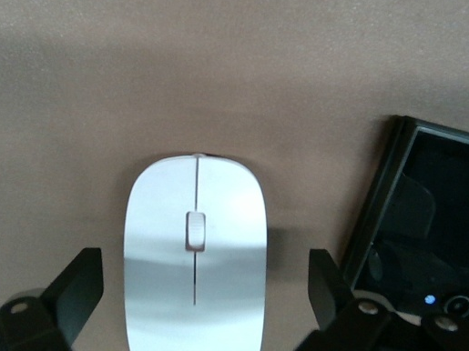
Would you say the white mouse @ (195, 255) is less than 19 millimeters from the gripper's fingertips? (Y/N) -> N
